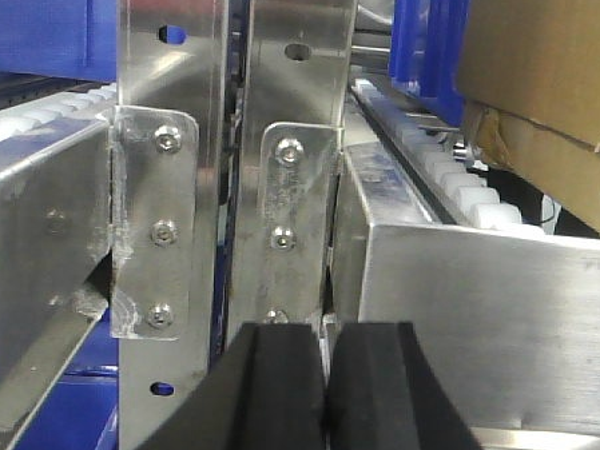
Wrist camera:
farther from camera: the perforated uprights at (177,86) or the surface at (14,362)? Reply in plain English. Comparing how far the perforated uprights at (177,86) and the surface at (14,362) are from the camera, the farther is the perforated uprights at (177,86).
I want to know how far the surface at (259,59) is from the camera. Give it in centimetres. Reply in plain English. The range from the camera to the surface at (259,59) is 31.0 cm.
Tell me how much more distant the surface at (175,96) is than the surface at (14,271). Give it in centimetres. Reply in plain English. The surface at (175,96) sits deeper in the scene than the surface at (14,271), by 8.5 cm.
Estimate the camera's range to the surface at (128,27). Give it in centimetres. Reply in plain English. In this image, the depth of the surface at (128,27) is roughly 30.0 cm.
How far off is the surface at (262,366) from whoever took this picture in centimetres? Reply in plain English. In this image, the depth of the surface at (262,366) is roughly 10.0 cm.
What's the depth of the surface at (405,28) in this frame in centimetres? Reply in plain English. The surface at (405,28) appears at a camera distance of 89.7 cm.
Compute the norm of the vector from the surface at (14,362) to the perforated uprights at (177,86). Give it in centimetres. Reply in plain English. The perforated uprights at (177,86) lies at a distance from the surface at (14,362) of about 13.9 cm.
